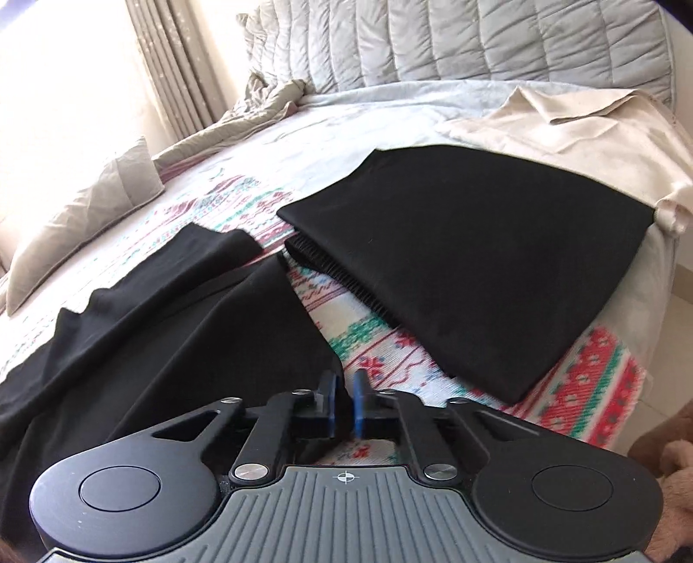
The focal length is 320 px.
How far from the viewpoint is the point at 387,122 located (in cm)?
57.3

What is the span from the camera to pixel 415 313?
172 mm

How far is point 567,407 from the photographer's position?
123mm

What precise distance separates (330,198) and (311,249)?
0.09 m

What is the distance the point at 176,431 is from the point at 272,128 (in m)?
1.03

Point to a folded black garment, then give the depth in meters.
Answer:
[485, 256], 0.190 meters

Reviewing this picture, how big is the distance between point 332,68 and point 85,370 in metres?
1.04

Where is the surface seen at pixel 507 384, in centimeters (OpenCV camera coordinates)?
(7.1, 3.8, 13.0)

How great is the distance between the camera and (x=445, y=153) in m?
0.33

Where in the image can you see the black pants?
(182,329)

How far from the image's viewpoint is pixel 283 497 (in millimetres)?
50

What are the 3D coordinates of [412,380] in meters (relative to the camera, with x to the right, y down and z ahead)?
(0.033, 0.042, 0.162)

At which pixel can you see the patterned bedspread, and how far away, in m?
(576, 390), 0.127 m

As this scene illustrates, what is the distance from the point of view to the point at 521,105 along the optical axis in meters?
0.41

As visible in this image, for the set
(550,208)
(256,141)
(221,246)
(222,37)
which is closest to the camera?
(550,208)

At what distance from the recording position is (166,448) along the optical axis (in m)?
0.06

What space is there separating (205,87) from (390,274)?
2444mm

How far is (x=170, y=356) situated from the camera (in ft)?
0.69

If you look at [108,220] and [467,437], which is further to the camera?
[108,220]

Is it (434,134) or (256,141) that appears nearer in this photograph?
(434,134)
